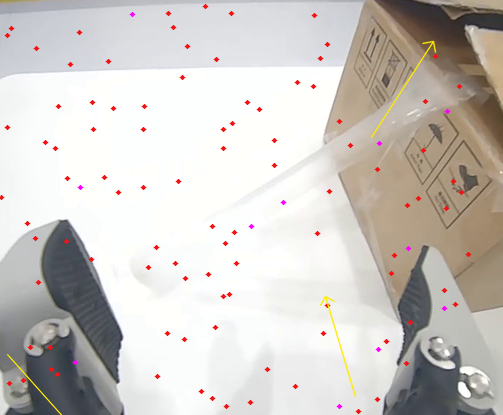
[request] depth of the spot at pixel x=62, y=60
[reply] 1.587 m
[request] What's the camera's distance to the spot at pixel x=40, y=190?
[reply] 0.349 m
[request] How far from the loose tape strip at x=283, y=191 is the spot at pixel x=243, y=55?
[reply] 1.526 m
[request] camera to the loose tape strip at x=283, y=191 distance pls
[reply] 0.375 m
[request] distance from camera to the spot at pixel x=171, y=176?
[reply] 0.378 m
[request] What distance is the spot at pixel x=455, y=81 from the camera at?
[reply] 0.223 m
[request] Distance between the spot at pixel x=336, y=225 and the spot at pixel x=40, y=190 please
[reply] 0.302 m
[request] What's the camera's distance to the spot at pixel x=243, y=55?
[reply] 1.721 m
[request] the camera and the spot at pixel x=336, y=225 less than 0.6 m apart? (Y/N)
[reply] Y
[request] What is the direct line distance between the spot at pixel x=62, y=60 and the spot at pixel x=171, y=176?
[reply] 1.570 m
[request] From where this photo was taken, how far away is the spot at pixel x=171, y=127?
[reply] 0.425 m
